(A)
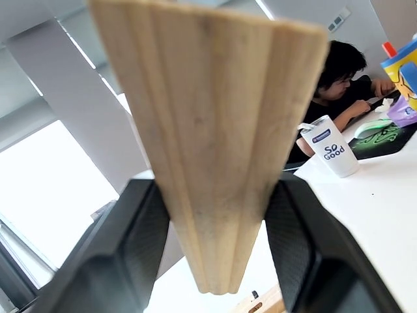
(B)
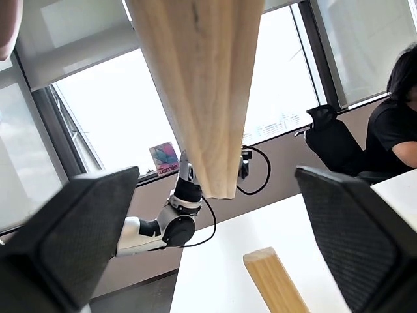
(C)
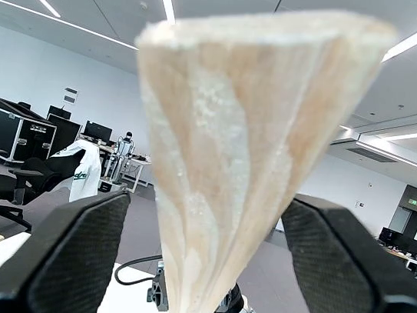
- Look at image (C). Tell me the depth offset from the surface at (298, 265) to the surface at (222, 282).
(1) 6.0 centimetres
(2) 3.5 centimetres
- 2
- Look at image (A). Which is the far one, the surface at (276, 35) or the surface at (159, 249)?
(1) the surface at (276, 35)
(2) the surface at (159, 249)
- 2
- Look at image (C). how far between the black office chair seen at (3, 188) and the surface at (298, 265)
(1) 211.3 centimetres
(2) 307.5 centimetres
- 1
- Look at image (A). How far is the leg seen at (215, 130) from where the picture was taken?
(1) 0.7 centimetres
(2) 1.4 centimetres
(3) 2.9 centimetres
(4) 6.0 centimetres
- 4
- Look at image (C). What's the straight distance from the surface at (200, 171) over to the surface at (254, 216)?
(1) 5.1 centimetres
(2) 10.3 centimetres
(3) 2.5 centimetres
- 3
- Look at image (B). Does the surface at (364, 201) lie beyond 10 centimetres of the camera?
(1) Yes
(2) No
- 2
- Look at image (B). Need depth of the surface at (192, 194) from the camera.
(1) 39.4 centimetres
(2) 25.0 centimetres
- 1
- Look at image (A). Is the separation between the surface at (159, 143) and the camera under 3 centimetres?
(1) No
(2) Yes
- 1
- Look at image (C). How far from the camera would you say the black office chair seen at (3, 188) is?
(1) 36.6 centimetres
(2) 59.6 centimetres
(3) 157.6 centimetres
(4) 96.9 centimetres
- 3
